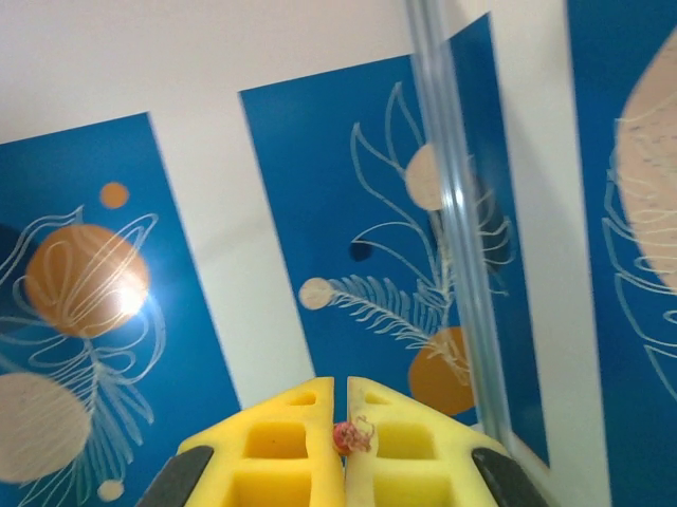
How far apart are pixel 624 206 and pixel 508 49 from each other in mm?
215

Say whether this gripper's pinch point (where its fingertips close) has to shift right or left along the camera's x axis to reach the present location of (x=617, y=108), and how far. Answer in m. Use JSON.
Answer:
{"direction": "right", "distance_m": 0.230}

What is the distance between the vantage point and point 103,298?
58.8 cm

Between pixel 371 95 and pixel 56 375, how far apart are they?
610mm

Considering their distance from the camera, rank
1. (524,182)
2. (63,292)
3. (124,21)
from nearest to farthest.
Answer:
(524,182) → (124,21) → (63,292)

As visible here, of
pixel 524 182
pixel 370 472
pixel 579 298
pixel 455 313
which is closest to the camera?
pixel 370 472

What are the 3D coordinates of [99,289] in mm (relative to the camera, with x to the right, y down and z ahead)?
(-335, 52, 585)

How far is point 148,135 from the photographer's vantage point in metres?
0.561

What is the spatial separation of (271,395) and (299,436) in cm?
61.9

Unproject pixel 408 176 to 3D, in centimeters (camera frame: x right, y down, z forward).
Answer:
(10.9, -11.6, 62.7)

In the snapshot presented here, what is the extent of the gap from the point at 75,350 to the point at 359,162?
49.3 cm

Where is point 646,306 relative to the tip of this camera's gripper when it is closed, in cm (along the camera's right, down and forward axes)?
(27.0, 1.3, 26.5)

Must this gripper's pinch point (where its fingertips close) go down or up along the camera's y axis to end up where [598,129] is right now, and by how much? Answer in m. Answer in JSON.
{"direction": "up", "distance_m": 0.143}

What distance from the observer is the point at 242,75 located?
56.6 centimetres

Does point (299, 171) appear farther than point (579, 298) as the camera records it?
Yes

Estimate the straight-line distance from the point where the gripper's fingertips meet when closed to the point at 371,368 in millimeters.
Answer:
600

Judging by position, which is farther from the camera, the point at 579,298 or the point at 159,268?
the point at 159,268

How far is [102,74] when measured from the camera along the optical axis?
54.0 centimetres

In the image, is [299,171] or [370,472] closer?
[370,472]

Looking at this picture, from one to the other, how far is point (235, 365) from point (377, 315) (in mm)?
232

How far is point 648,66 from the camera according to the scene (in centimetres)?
30.5

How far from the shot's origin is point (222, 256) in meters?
0.604

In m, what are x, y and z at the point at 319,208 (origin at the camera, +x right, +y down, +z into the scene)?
(-0.024, -0.066, 0.614)

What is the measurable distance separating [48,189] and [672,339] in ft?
2.350

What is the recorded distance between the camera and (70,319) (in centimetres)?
58.6

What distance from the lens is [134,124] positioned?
0.556 meters

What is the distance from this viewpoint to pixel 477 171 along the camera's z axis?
1.894 ft
